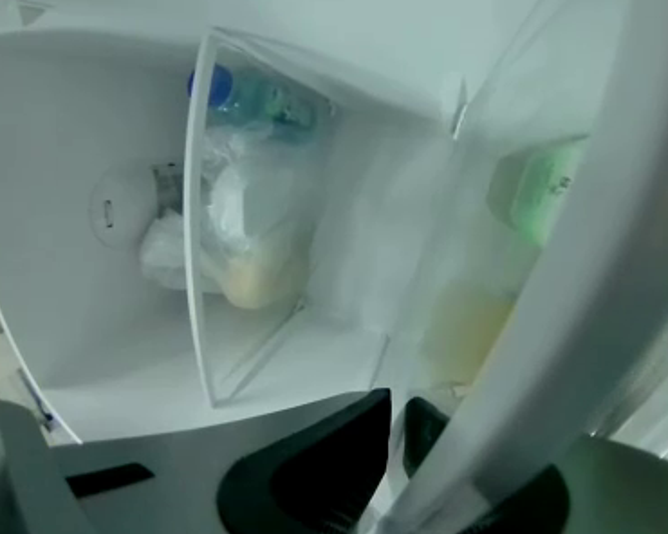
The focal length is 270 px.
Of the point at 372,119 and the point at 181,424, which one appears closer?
the point at 181,424

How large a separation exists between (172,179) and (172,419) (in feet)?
1.114

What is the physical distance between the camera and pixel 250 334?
1.560 feet

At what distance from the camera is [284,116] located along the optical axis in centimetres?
30.2

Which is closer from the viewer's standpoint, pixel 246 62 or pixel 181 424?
pixel 246 62

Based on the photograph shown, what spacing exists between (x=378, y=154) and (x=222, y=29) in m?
0.295

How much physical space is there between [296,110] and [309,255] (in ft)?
0.869

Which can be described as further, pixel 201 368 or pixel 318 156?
pixel 318 156

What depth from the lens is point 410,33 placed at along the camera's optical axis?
113 mm

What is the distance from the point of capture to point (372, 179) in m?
0.430

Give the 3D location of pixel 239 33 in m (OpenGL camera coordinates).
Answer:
(-0.079, 0.168, -0.165)

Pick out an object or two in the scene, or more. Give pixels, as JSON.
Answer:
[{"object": "shelf", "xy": [638, 201]}]

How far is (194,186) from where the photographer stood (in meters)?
0.218

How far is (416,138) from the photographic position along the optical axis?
378 mm

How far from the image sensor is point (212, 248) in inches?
14.98

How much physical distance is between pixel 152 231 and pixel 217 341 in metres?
0.197

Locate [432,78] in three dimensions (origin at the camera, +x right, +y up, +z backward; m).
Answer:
(0.068, 0.143, -0.170)

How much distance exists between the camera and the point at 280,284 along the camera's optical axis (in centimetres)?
45.3
